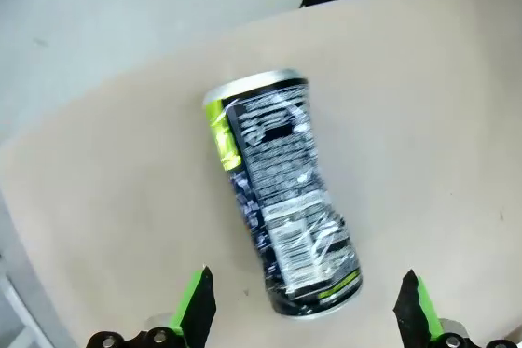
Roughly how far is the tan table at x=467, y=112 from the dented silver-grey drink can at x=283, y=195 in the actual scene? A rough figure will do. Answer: The segment joining the tan table at x=467, y=112 and the dented silver-grey drink can at x=283, y=195 has a length of 14 cm.
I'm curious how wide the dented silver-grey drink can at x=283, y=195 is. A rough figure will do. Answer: Width-wise, the dented silver-grey drink can at x=283, y=195 comes in at 4 cm.
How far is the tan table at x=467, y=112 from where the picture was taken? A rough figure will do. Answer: The camera is separated from the tan table at x=467, y=112 by 20 cm.
